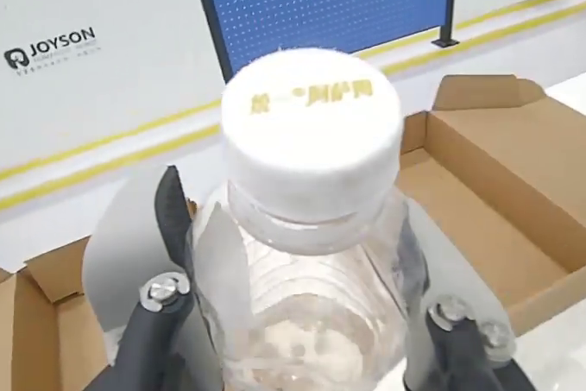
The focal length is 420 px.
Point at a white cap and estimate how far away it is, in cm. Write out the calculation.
Pixel: (312, 123)
Edges: (223, 142), (401, 129)
Apparent span = sqrt((401 - 223)^2 + (142 - 129)^2) = 178 px
Real span ≈ 3.5 cm
Distance = focal length * real span / apparent span = 420 * 3.5 / 178 = 8.3 cm
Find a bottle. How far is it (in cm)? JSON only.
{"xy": [308, 266], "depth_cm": 9.6}
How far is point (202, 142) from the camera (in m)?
2.30
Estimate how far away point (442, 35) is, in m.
2.84
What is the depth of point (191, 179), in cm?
205.0
